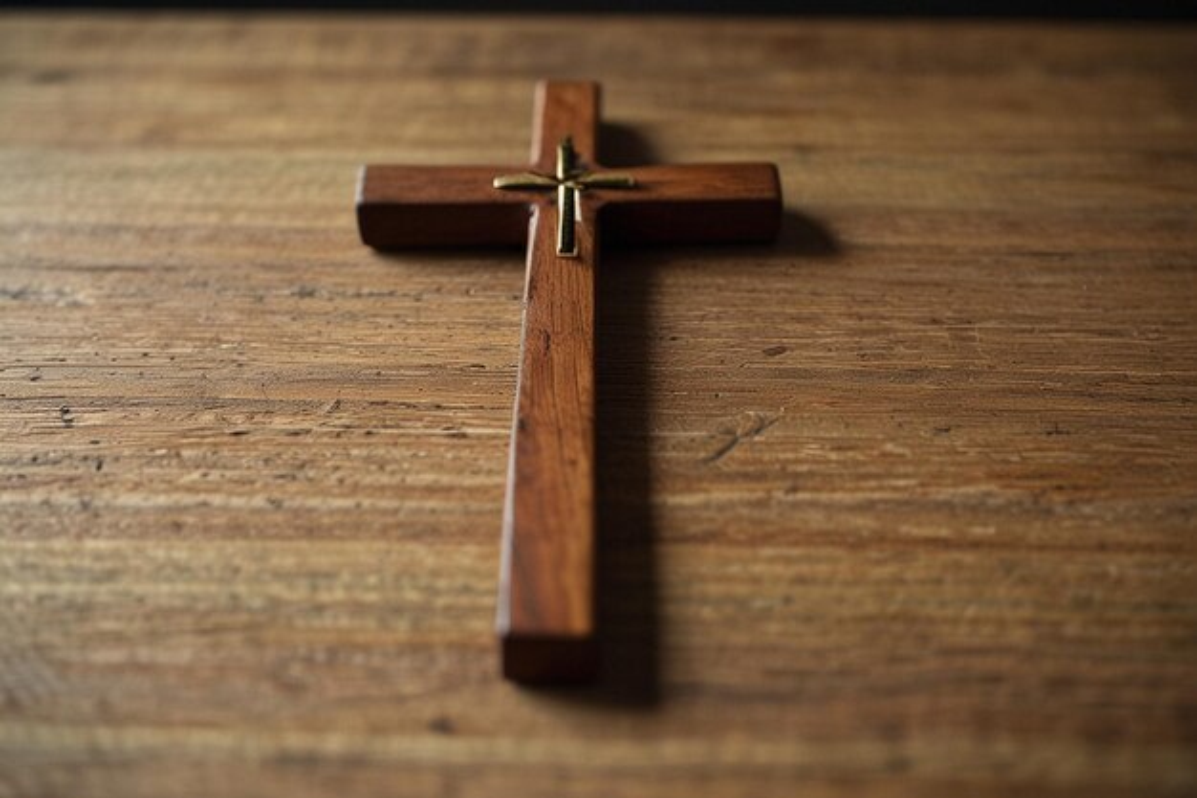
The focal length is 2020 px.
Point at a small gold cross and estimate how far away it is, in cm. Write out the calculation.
Pixel: (565, 190)
Edges: (494, 184), (633, 186)
Span in the image = √((633 - 494)² + (186 - 184)²) = 139 px
Physical span ≈ 3.6 cm
Depth = focal length × physical span / span in the image = 2020 × 3.6 / 139 = 52.3 cm
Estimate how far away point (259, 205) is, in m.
0.545
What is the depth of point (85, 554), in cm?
44.7
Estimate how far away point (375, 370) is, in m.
0.490
